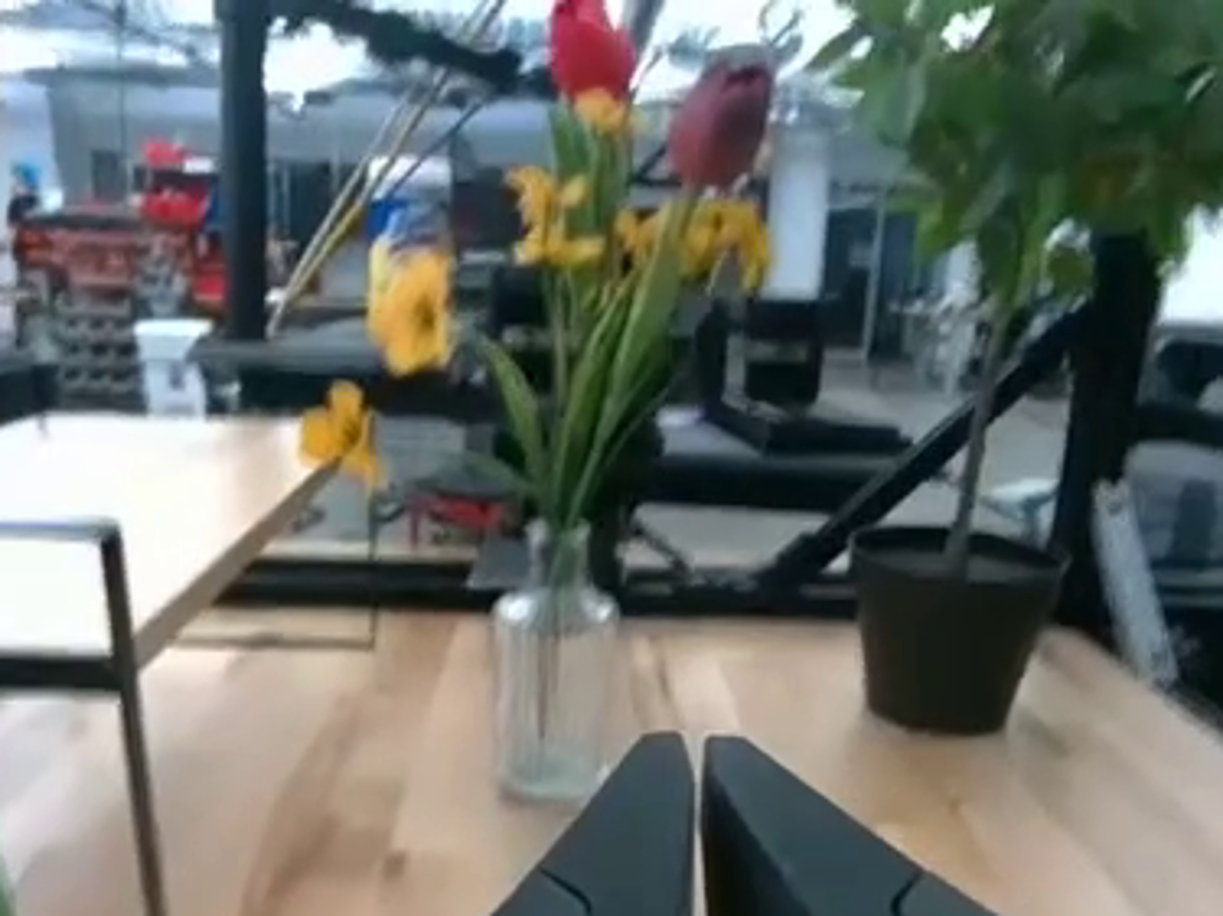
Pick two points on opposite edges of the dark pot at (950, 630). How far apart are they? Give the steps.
Physical size ≈ 10.5 cm
Edges: (859, 625), (1035, 638)
Size in pixels = √((1035 − 859)² + (638 − 625)²) = 176 px
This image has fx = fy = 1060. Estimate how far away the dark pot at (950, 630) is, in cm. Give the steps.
Distance from the camera = focal length × physical size ÷ size in pixels = 1060 × 10.5 ÷ 176 = 63.2 cm
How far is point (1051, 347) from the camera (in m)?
0.74
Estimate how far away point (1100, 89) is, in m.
0.55
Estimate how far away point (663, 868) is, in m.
0.07
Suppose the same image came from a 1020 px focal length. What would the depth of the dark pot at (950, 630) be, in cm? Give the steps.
Distance from the camera = focal length × physical size ÷ size in pixels = 1020 × 10.5 ÷ 176 = 60.9 cm
